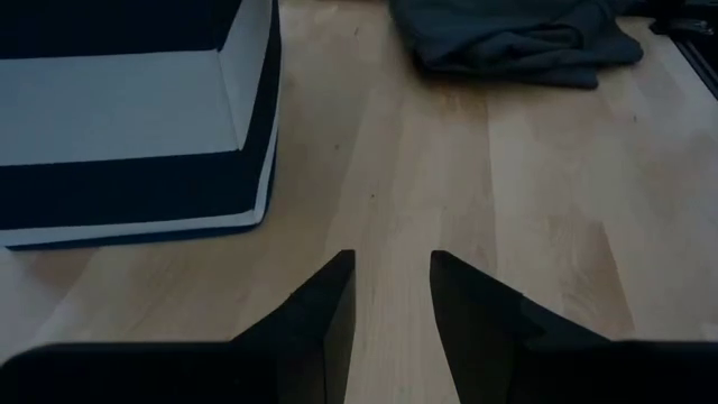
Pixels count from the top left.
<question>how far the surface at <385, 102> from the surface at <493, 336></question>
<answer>I'd say 36.4 centimeters.</answer>
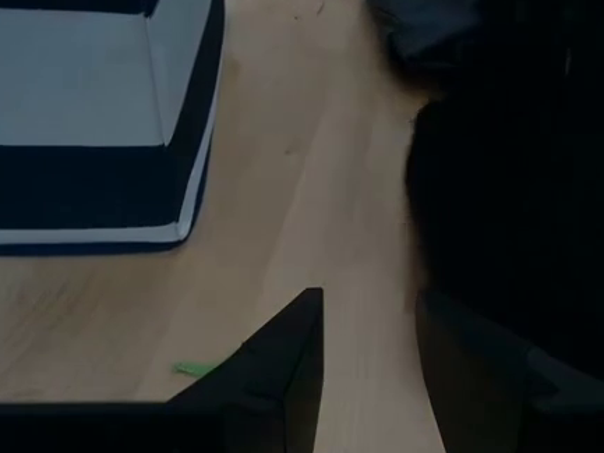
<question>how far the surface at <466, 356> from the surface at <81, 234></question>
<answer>I'd say 25.7 centimeters.</answer>
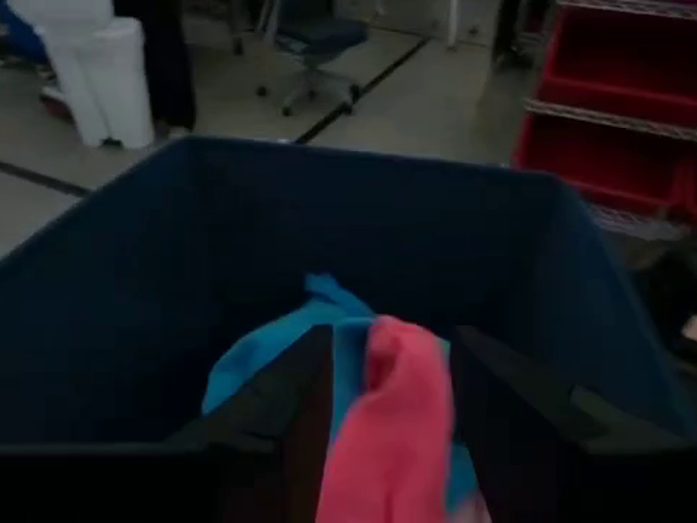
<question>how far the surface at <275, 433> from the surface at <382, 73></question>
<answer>I'd say 348.8 centimeters.</answer>
